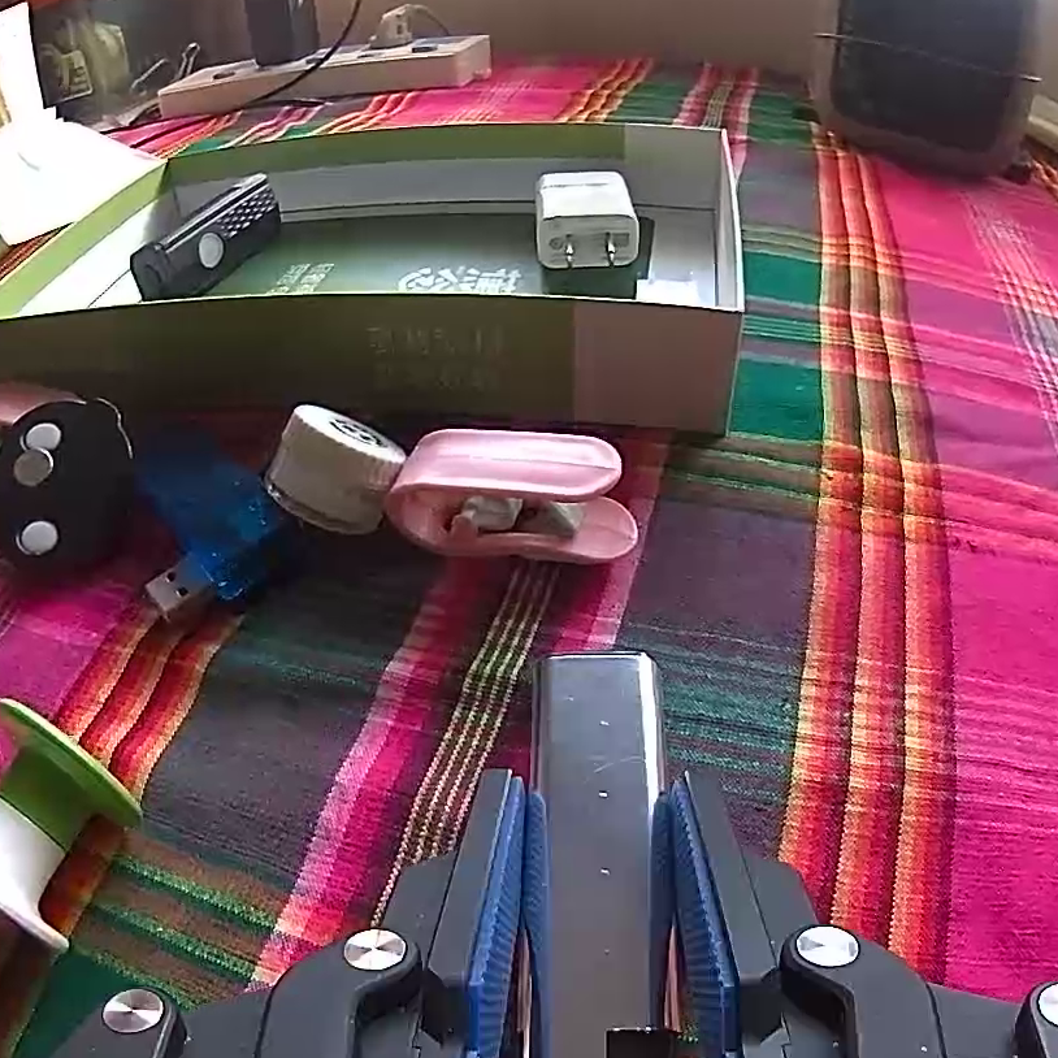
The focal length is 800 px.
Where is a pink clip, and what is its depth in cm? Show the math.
Pixel: (460, 465)
Edges: (509, 553), (516, 431)
Apparent size = sqrt((516 - 509)^2 + (553 - 431)^2) = 122 px
Real size: about 2.5 cm
Depth = focal length * real size / apparent size = 800 * 2.5 / 122 = 16.4 cm
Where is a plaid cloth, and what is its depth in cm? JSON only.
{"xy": [1023, 618], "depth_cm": 15.5}
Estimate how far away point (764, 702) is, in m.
0.144
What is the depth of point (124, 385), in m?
0.198
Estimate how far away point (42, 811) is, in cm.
10.7
